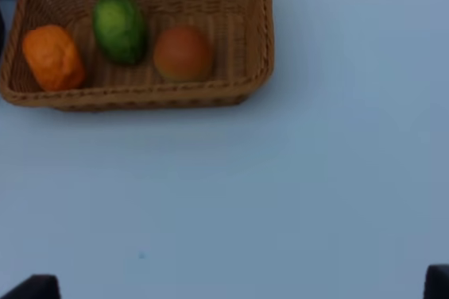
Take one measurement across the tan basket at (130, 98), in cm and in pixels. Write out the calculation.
Real span: about 29.6 cm
Opposite edges: (6, 45), (273, 45)
Span in the image = 273 - 6 = 267 px
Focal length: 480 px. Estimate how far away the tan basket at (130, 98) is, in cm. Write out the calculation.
Depth = focal length * real span / span in the image = 480 * 29.6 / 267 = 53.2 cm
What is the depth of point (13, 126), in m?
0.57
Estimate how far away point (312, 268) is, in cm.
45.8
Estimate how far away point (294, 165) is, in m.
0.51
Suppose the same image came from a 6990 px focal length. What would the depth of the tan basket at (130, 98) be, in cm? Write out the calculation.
Depth = focal length * real span / span in the image = 6990 * 29.6 / 267 = 774.9 cm
